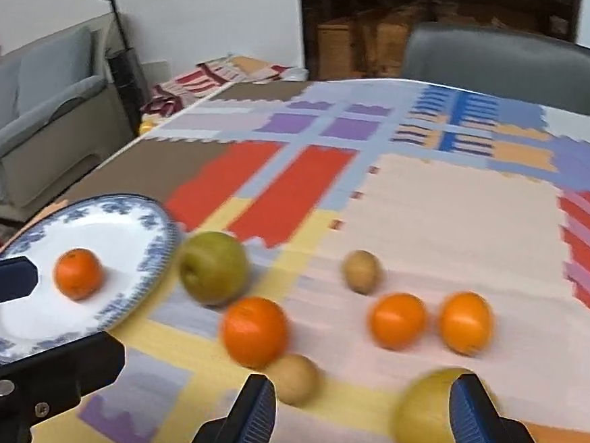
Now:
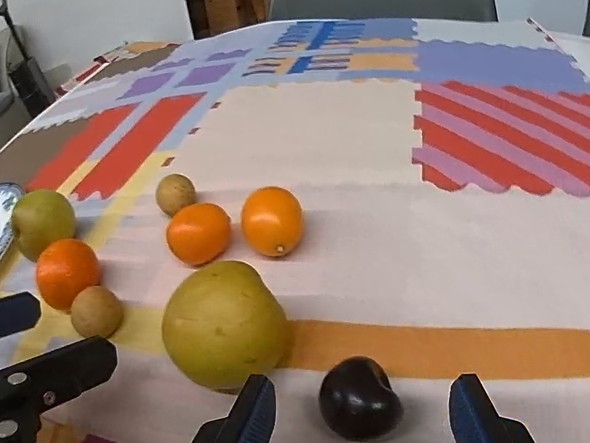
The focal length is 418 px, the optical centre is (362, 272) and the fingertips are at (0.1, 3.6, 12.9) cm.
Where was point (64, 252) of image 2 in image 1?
[260, 312]
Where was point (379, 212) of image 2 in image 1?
[544, 324]
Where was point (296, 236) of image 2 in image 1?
[485, 339]
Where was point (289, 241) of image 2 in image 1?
[480, 343]
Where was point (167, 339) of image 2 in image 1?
[396, 425]
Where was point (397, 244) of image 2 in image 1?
[560, 356]
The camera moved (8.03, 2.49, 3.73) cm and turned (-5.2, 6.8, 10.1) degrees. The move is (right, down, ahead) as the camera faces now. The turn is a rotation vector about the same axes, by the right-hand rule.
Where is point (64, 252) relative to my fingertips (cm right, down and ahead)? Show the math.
Match in image 1: (260, 312)
Lens distortion: too large to triangulate
Estimated depth ≈ 17.8 cm
Right of the camera ≈ -15.6 cm
Down from the camera ≈ -1.0 cm
From the fingertips = (right, down, depth) - fingertips = (-15.6, -1.0, 17.8) - (0.1, 3.6, 12.9) = (-15.7, -4.6, 4.9) cm
Between the fingers? no
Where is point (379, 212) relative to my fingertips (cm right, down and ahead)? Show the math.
Match in image 1: (544, 324)
Lens distortion: too large to triangulate
Estimated depth ≈ 23.0 cm
Right of the camera = (x - centre x) × depth / focal length = (379 - 362) × 23.0 / 418 = 0.9 cm
Down from the camera = (y - centre y) × depth / focal length = (212 - 272) × 23.0 / 418 = -3.3 cm
From the fingertips = (right, down, depth) - fingertips = (0.9, -3.3, 23.0) - (0.1, 3.6, 12.9) = (0.8, -6.9, 10.1) cm
Between the fingers? no
